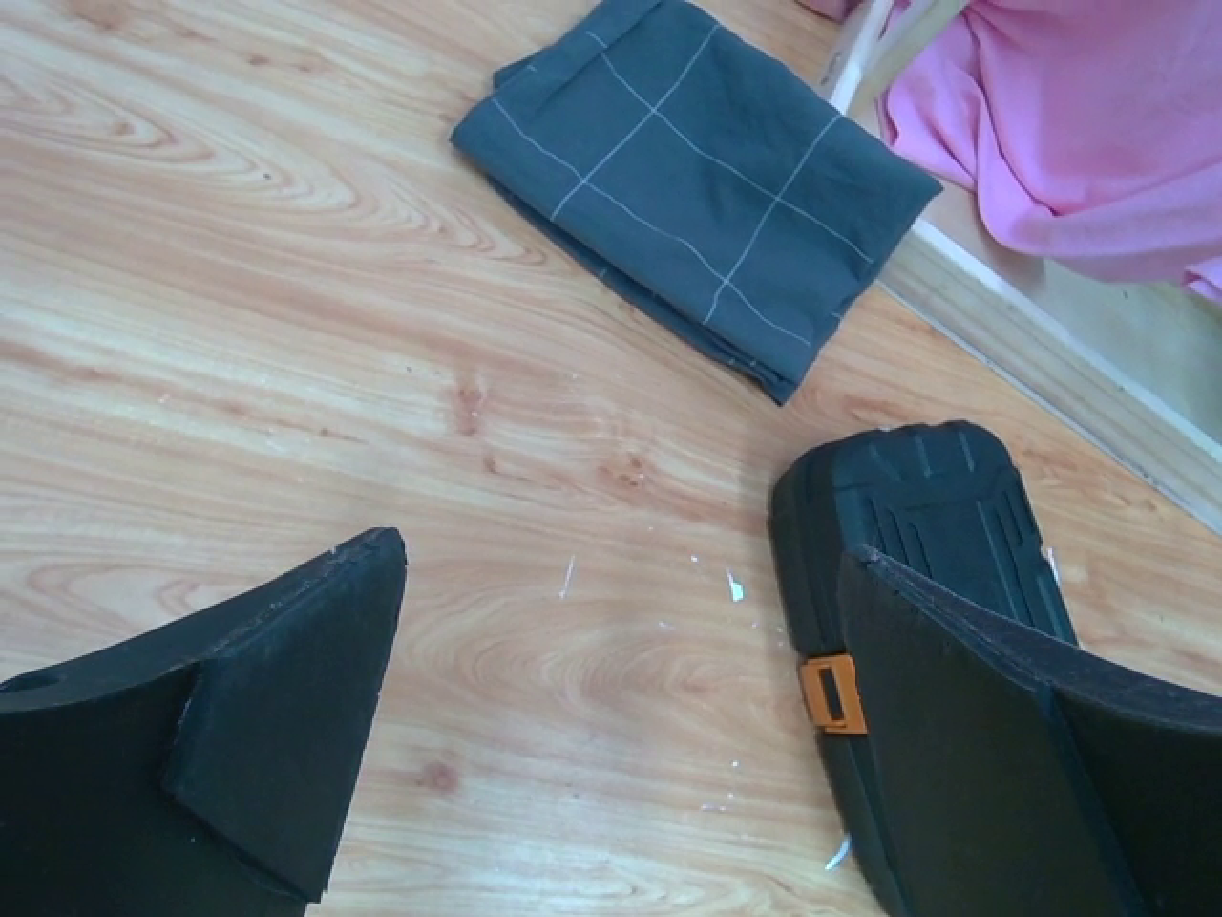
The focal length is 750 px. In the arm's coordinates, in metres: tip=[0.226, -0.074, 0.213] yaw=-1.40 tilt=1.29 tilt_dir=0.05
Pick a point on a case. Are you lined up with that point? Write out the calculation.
Case: pixel (927, 507)
Going straight down, the gripper lands at: (435, 670)
Gap right in the picture: about 0.225 m
Gap up in the picture: about 0.090 m
Picture right, in the arm's axes = (cos(yaw), sin(yaw)) = (cos(-1.40), sin(-1.40)) = (0.170, -0.985)
Picture up, in the arm's axes = (-sin(yaw), cos(yaw)) = (0.985, 0.170)
Move = gap right * picture right + gap up * picture up = 0.225 * (0.170, -0.985) + 0.090 * (0.985, 0.170) = (0.127, -0.206) m
Target = tip + move = (0.226, -0.074) + (0.127, -0.206) = (0.353, -0.280) m
Distance to move = sqrt(0.127^2 + (-0.206)^2) = 0.242 m
Lined up (within 0.02 m)? 0.242 >= 0.02, so no
